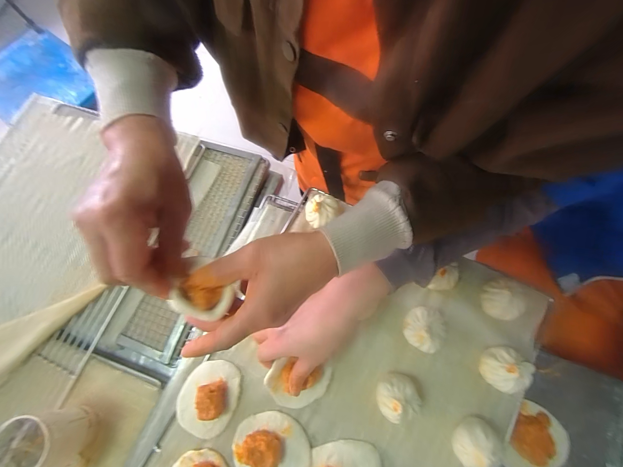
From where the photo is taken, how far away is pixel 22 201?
1.745 feet

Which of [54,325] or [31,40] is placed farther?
[31,40]

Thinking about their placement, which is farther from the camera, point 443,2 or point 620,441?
point 620,441

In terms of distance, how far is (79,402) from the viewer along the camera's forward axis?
40.5 cm

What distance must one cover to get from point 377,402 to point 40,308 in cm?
55.6

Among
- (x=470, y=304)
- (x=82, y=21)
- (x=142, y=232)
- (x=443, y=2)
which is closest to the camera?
(x=443, y=2)

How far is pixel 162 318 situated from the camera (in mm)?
442

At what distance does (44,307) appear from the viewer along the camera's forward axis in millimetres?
445

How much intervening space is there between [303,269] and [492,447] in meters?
0.309

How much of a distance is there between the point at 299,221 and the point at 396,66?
306mm

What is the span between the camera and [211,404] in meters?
0.342

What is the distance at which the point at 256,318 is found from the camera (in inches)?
7.90

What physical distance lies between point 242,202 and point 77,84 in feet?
5.549

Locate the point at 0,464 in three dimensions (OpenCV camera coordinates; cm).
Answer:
(-36.8, 27.3, 31.7)

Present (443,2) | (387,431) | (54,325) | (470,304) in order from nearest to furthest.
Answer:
(443,2) < (387,431) < (470,304) < (54,325)

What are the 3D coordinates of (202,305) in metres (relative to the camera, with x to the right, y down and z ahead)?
(-0.088, 0.058, 0.215)

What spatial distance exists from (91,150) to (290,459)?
0.669m

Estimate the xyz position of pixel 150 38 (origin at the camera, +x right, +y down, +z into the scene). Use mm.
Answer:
(-145, -176, 242)

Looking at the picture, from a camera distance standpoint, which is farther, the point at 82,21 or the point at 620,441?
the point at 620,441

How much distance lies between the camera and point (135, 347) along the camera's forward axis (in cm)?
42.9

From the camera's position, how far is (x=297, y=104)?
10.57 inches

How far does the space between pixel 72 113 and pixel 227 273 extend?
0.675 meters

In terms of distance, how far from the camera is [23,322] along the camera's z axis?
438 millimetres
